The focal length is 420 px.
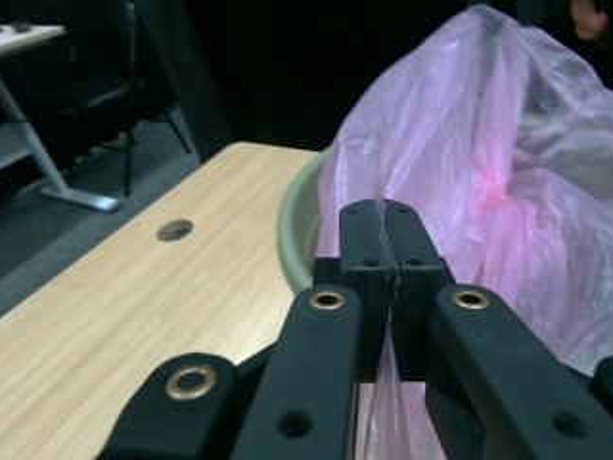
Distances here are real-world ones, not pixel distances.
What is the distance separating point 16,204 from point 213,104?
1225mm

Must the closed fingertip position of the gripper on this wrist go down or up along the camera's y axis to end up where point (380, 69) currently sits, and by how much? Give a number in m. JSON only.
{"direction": "up", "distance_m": 0.487}

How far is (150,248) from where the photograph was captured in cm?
56.1

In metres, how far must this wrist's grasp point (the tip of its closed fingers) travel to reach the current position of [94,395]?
0.384

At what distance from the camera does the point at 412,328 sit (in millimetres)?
84

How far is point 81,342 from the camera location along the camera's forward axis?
1.475 ft

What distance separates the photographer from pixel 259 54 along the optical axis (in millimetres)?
1462

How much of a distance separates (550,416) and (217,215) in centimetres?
57.6

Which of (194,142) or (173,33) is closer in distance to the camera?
(173,33)

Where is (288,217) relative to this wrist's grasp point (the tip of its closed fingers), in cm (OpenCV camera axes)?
(-2.8, -0.9, 11.2)

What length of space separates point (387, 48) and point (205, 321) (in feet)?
3.375

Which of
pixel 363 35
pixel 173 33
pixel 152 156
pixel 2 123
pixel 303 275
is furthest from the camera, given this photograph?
pixel 152 156

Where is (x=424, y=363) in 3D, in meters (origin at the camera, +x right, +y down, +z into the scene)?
(0.024, 0.027, 0.083)

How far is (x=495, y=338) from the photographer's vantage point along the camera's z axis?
0.200ft

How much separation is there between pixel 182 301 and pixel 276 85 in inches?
46.72

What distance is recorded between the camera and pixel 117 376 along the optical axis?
1.338 ft

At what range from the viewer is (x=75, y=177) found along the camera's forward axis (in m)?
2.281

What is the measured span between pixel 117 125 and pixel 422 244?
2.742 meters

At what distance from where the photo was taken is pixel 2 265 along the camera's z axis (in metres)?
1.741

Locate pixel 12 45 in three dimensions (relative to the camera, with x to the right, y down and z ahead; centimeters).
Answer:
(-98.5, -62.3, 147.9)

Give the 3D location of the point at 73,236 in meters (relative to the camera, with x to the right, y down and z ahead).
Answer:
(-0.975, 0.028, 1.831)

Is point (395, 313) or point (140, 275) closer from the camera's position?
point (395, 313)

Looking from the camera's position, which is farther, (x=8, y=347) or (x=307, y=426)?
(x=8, y=347)

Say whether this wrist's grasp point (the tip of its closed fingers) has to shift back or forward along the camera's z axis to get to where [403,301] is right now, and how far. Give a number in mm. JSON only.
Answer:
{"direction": "back", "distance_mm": 27}

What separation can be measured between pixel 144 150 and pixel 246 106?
3.345ft

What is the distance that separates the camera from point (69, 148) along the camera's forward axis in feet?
7.662

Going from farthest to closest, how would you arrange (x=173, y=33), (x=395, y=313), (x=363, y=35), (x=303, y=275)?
1. (x=173, y=33)
2. (x=363, y=35)
3. (x=303, y=275)
4. (x=395, y=313)
